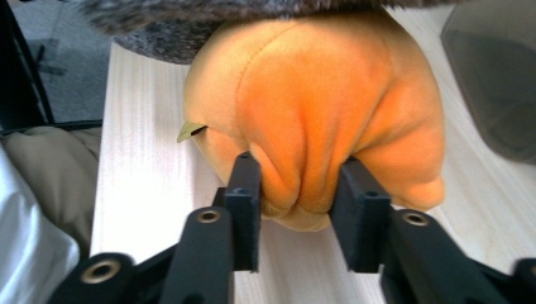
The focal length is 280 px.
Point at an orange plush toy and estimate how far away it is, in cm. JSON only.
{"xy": [316, 108], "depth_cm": 7.7}
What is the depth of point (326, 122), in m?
0.078
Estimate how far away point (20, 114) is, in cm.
36.5
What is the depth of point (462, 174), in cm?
21.6
